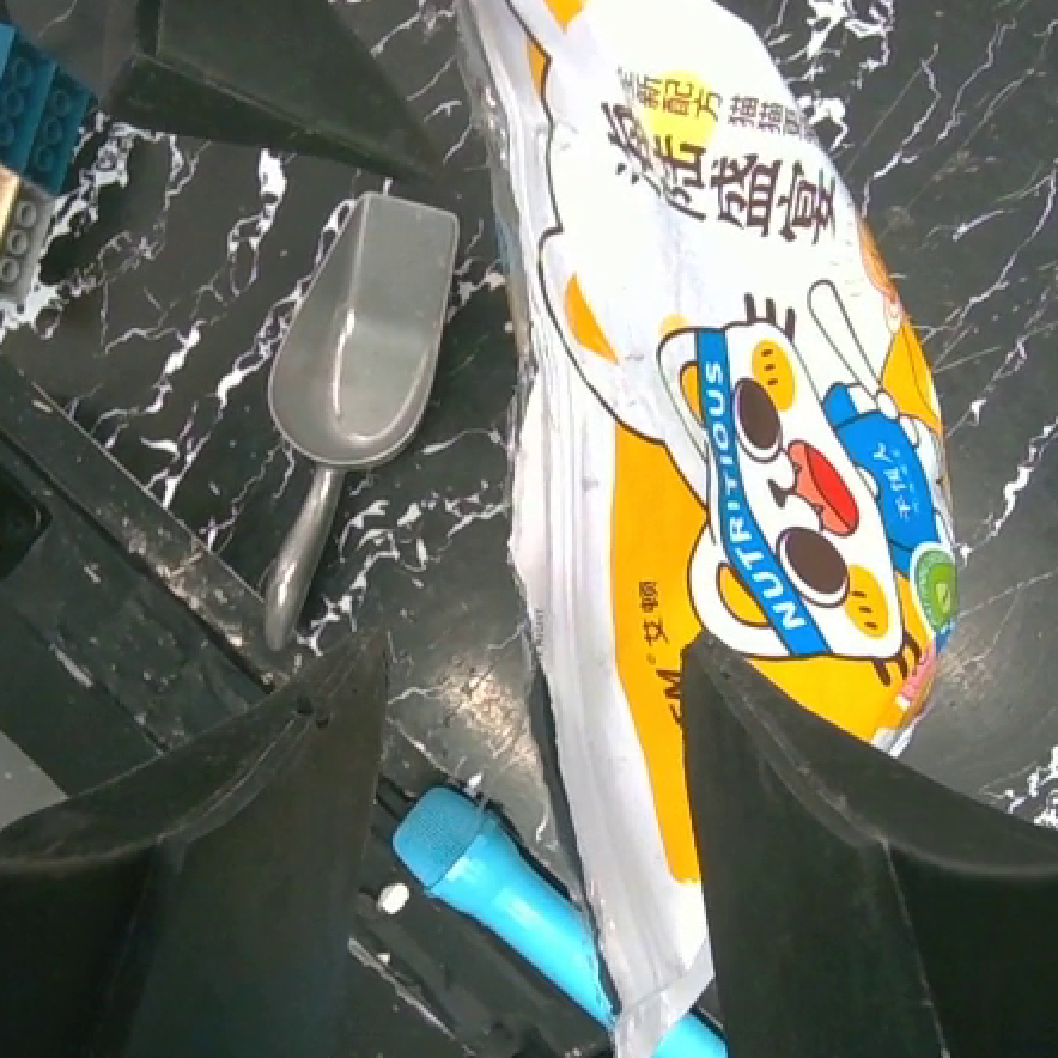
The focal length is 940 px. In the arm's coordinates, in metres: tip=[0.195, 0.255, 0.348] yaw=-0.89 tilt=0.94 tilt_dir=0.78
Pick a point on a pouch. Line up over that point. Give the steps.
Pouch: pixel (731, 305)
Going straight down, the gripper lands at: (567, 636)
Offset right in the image ~ 0.042 m
Offset up in the image ~ 0.097 m
Image right, in the arm's axes = (cos(yaw), sin(yaw)) = (cos(-0.89), sin(-0.89)) = (0.629, -0.777)
Image up, in the arm's axes = (-sin(yaw), cos(yaw)) = (0.777, 0.629)
Move = offset right * image right + offset up * image up = 0.042 * (0.629, -0.777) + 0.097 * (0.777, 0.629) = (0.102, 0.028) m
Target = tip + move = (0.195, 0.255) + (0.102, 0.028) = (0.297, 0.283) m
Distance to move = sqrt(0.102**2 + 0.028**2) = 0.106 m
Lined up before the move (within 0.02 m)? 0.106 >= 0.02, so no
